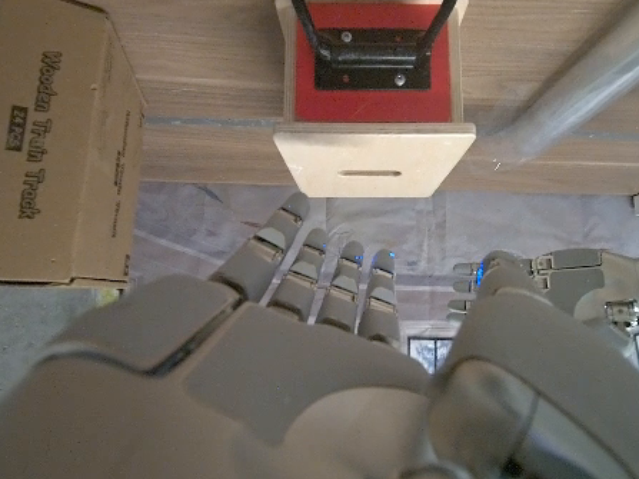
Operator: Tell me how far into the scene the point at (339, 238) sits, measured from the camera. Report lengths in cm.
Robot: 68.4 cm
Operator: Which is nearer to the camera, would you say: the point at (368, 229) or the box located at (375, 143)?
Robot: the box located at (375, 143)
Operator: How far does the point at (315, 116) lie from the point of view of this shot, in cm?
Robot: 23.9 cm
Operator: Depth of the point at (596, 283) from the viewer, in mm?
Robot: 299 mm
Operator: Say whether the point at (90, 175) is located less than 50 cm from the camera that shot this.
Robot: yes
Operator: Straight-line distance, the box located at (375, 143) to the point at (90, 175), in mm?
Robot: 223 mm
